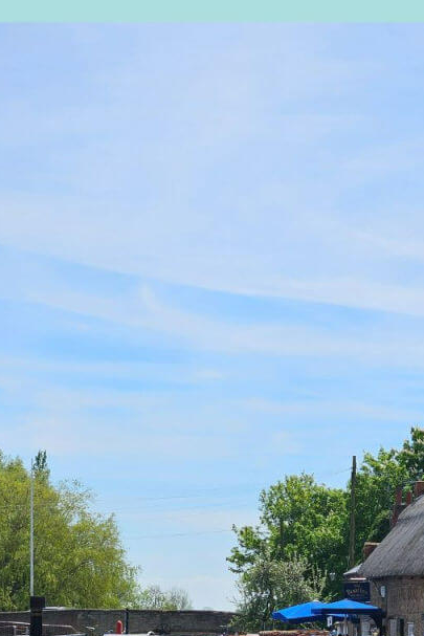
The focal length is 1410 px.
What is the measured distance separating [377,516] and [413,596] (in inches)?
831

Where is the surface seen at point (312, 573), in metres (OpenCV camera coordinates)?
(5.39, 13.71, 74.73)

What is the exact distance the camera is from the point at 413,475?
75.1m

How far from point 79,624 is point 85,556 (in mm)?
3414

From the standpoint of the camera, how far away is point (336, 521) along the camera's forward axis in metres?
78.5

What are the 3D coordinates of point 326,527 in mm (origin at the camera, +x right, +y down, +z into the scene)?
(6454, 11851, 78965)

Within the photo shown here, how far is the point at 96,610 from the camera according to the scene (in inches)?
2749

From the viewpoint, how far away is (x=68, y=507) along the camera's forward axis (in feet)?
240

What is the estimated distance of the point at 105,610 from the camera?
70298mm

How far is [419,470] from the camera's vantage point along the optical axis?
75.4 metres

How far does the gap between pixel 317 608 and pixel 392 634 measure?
5.85 m

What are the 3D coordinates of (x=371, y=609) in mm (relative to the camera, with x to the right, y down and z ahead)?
(6241, 11419, 54495)

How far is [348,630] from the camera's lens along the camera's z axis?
62.4 metres

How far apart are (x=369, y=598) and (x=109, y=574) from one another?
16.4 m

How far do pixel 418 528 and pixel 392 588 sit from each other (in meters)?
2.71

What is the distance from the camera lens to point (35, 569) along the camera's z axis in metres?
70.2

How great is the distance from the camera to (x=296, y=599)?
6979 cm
